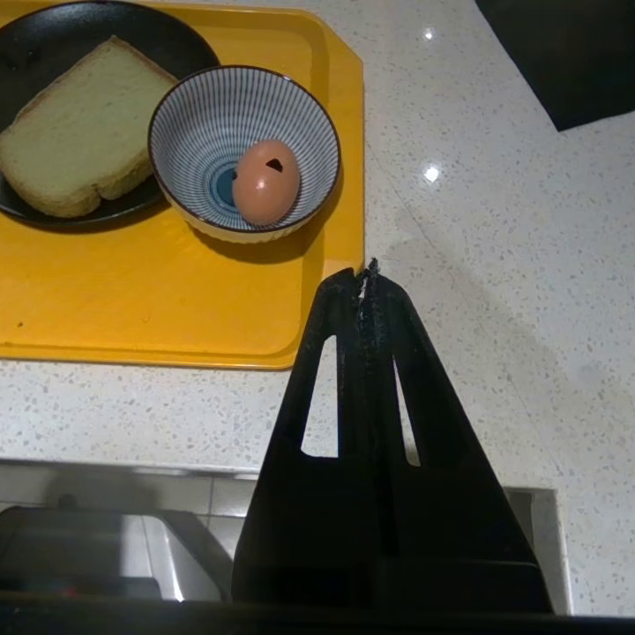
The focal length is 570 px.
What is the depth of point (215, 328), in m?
0.373
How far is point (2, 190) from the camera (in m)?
0.388
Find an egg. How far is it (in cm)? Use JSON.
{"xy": [268, 177], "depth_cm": 34.2}
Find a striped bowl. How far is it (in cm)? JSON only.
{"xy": [236, 107], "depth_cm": 36.6}
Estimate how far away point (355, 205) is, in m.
0.386
